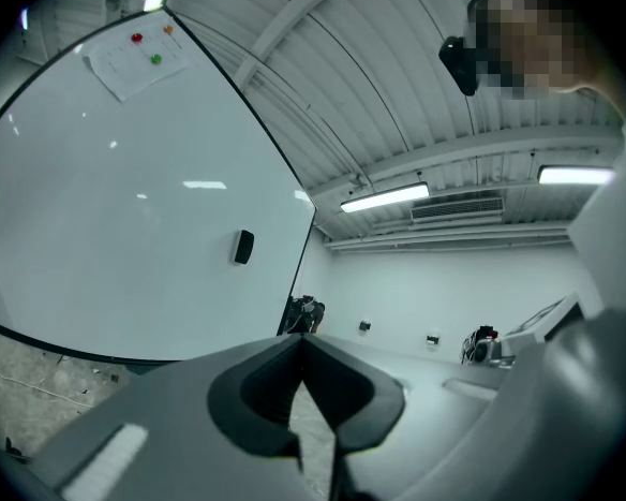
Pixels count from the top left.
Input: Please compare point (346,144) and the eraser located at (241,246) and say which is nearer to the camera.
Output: the eraser located at (241,246)
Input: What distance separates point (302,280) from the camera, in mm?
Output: 2580 mm
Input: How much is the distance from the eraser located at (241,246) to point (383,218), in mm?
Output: 2407 mm
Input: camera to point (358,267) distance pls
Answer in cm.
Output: 283.4 cm
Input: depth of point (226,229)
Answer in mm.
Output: 420 mm
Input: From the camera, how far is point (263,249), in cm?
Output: 56.4 cm
